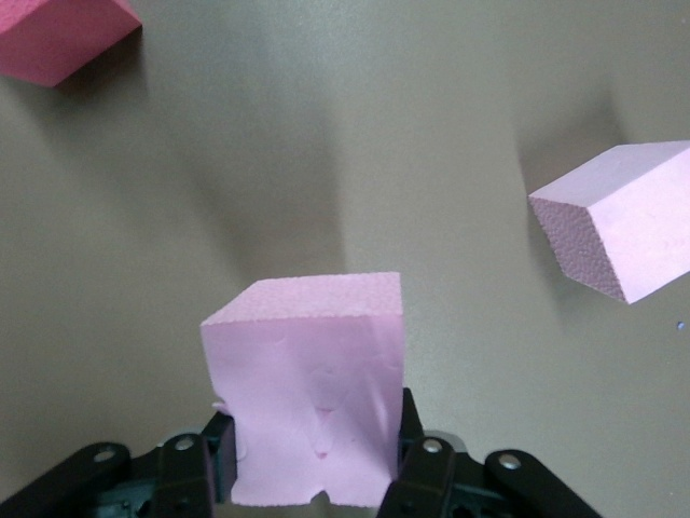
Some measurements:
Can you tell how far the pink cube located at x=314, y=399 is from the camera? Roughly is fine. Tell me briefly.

Around 120 mm.

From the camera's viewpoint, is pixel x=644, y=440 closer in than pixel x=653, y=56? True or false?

False.

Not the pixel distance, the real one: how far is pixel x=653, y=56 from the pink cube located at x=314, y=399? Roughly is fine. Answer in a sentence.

My estimate is 278 mm.

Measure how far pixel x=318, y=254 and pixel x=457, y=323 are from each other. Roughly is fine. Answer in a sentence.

My estimate is 101 mm.

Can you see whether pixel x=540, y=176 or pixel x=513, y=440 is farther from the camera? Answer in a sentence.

I think pixel x=513, y=440.

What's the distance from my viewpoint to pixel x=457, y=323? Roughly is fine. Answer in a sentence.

Its depth is about 272 mm.

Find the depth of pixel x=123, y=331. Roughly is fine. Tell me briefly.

Approximately 252 mm.

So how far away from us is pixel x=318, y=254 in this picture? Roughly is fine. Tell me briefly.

About 253 mm.

